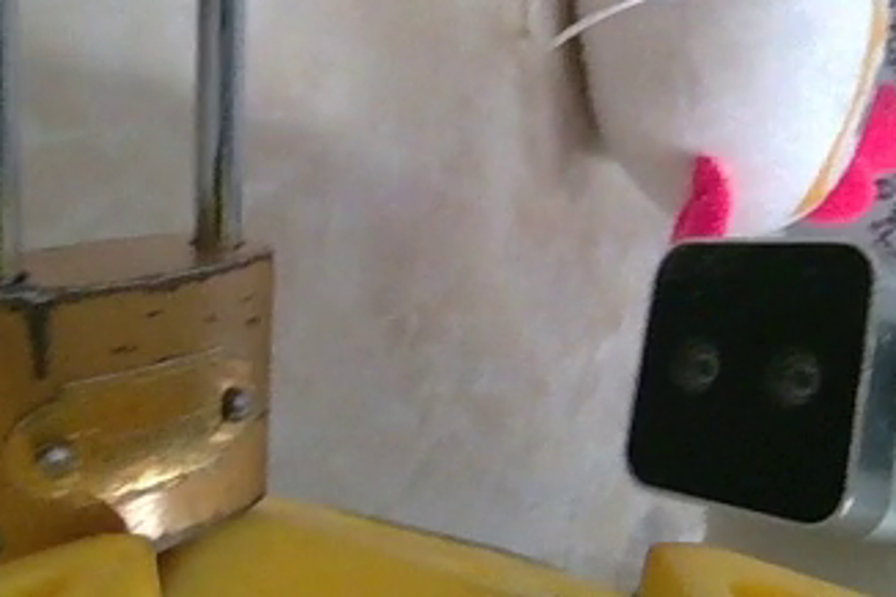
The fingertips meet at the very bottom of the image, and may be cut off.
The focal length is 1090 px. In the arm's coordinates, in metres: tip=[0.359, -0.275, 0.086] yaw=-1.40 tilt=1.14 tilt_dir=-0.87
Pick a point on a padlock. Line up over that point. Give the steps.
Padlock: pixel (103, 411)
Spot straight below the gripper: (297, 574)
Gap right in the picture ≈ -0.015 m
Gap up in the picture ≈ 0.017 m
Picture right, in the arm's axes = (cos(yaw), sin(yaw)) = (cos(-1.40), sin(-1.40)) = (0.170, -0.985)
Picture up, in the arm's axes = (-sin(yaw), cos(yaw)) = (0.985, 0.170)
Move = gap right · picture right + gap up · picture up = -0.015 · (0.170, -0.985) + 0.017 · (0.985, 0.170) = (0.014, 0.018) m
New position = tip + move = (0.359, -0.275) + (0.014, 0.018) = (0.373, -0.257) m
Length of the move = √(0.014² + 0.018²) = 0.023 m
Already lined up (within 0.02 m)? 0.023 ≥ 0.02, so no
